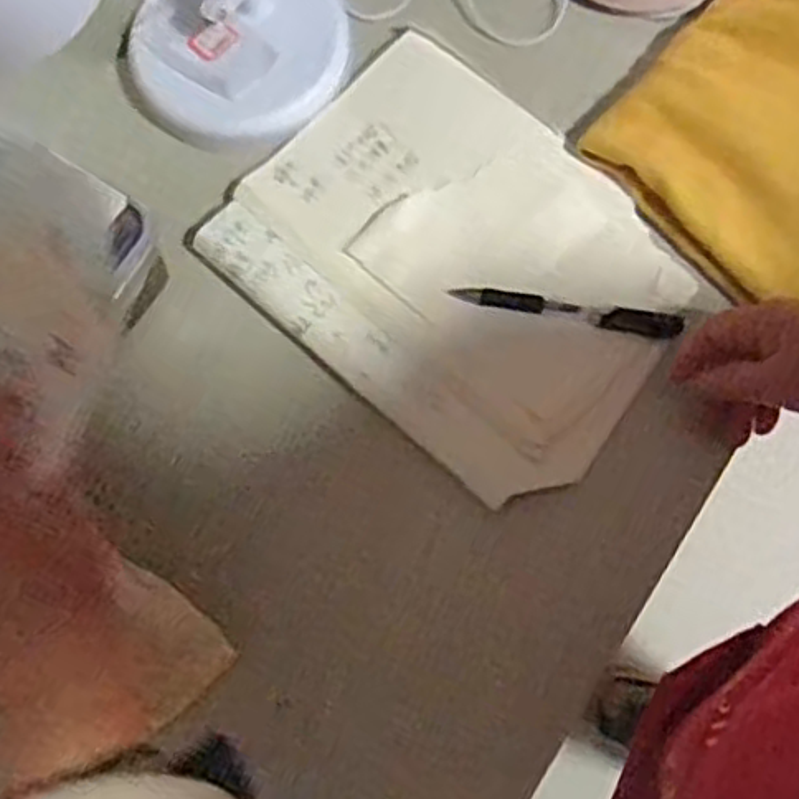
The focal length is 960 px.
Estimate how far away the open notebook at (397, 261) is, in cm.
59.5
